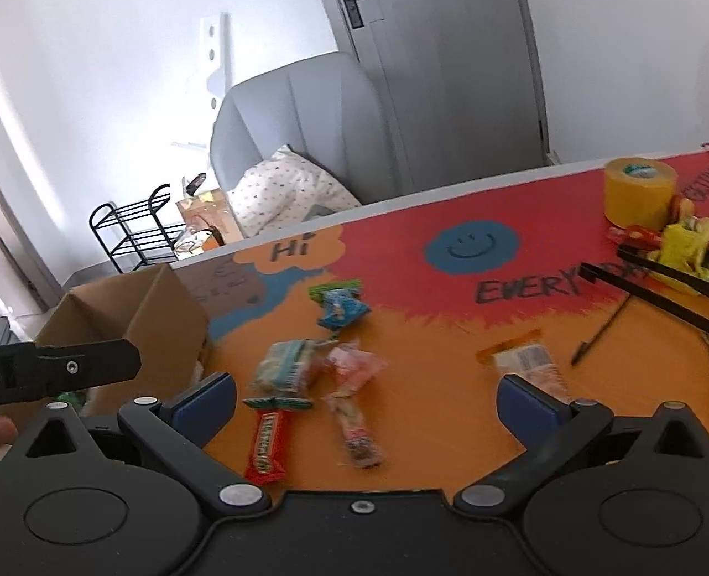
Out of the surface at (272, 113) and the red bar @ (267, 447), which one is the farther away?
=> The surface at (272, 113) is further.
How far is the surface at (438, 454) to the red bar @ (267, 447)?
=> It's about 0.114 meters.
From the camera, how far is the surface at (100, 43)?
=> That's 1.572 meters.
